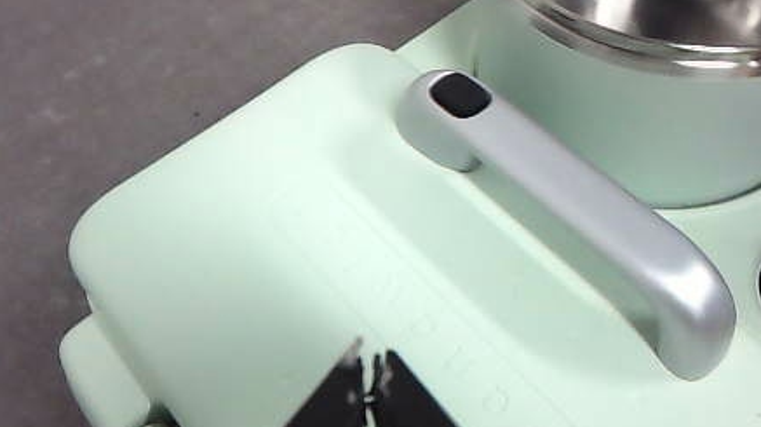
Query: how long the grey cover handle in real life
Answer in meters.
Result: around 0.138 m
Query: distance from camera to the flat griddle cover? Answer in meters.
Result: around 0.287 m
